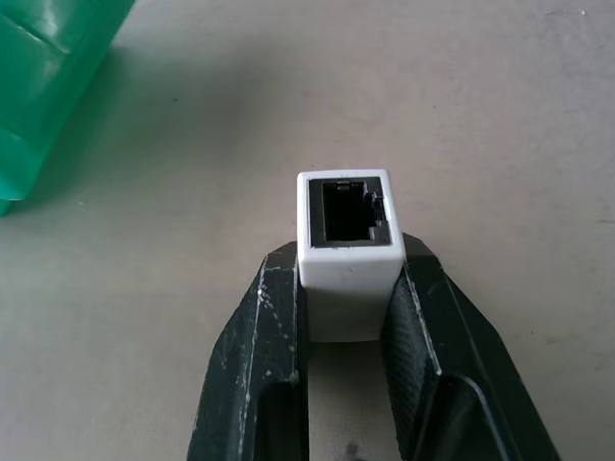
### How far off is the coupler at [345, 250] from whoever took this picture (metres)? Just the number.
0.071

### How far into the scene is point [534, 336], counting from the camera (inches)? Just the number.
3.6

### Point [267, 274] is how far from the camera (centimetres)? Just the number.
7.3

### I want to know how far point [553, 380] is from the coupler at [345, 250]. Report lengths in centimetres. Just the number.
5.8

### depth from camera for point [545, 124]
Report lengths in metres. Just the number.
0.135

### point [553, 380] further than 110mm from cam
No.

